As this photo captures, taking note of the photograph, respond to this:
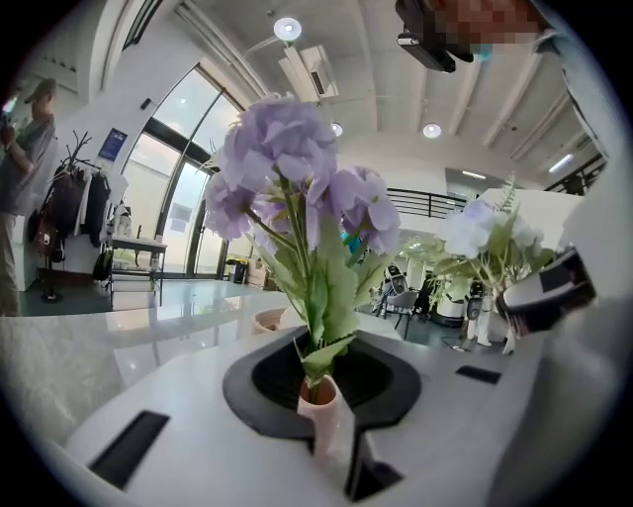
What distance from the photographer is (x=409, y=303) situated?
91.79 inches
